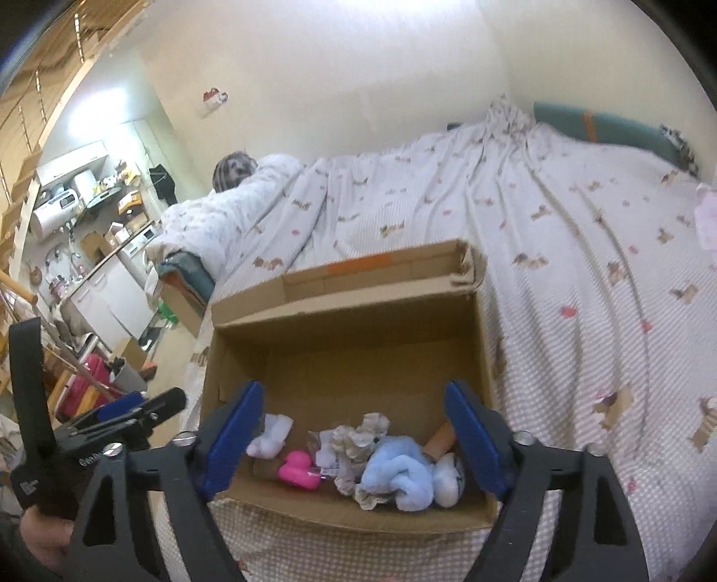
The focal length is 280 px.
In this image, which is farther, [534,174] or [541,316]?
[534,174]

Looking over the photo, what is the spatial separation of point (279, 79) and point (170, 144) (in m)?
2.46

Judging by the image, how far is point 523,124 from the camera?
3.180 ft

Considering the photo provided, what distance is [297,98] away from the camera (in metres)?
1.23

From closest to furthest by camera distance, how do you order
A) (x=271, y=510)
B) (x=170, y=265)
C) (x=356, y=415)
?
(x=271, y=510), (x=356, y=415), (x=170, y=265)

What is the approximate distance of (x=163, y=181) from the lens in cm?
241.6

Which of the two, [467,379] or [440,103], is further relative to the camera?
[440,103]

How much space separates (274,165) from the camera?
1.12m

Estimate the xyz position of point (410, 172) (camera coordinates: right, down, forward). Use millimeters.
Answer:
(202, -520, 933)

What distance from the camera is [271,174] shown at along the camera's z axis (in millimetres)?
1067

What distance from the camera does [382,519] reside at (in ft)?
0.57

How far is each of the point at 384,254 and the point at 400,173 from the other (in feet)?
2.25

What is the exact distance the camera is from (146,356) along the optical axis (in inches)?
70.19

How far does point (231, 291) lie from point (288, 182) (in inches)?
25.82

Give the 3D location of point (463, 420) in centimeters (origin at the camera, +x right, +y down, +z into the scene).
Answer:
(3.8, 3.9, 8.7)

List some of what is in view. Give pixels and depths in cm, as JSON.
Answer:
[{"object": "blue plush", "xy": [399, 475], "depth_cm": 18.6}, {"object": "bed", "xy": [583, 269], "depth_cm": 32.1}, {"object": "cardboard box", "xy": [345, 309], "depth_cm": 24.0}, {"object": "tan cylinder", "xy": [442, 441], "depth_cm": 23.5}]

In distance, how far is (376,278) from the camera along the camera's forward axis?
15.97 inches

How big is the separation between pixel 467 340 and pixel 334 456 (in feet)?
0.63
